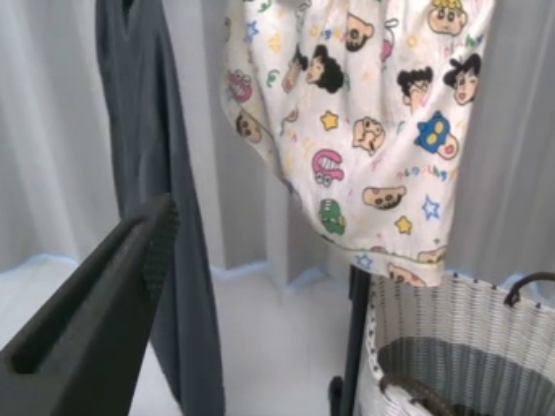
(1) Please identify which of the spot at column 293, row 381 and the spot at column 330, row 224 is nearest the camera.
Solution: The spot at column 330, row 224
(2) What is the true 3D distance from the spot at column 512, row 4 to the spot at column 549, row 227?
Solution: 0.70 metres
(3) Say the depth of the spot at column 337, row 376.
Solution: 1.24 metres
(4) Estimate depth: the spot at column 319, row 175.
Solution: 0.68 metres
